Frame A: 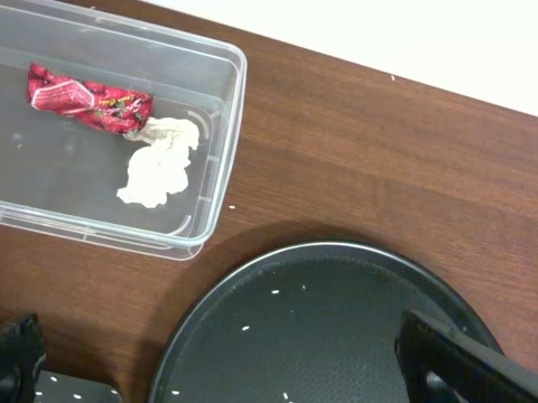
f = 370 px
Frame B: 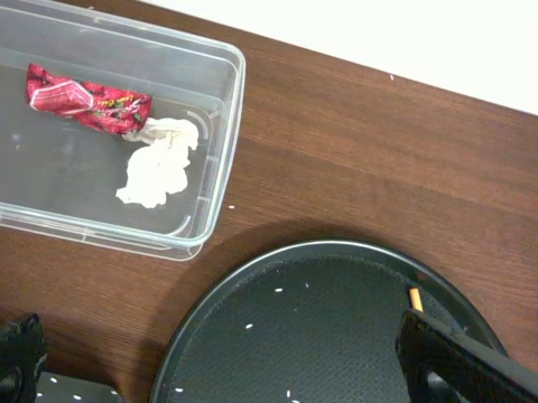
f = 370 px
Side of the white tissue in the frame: left.
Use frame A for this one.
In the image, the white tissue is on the left.
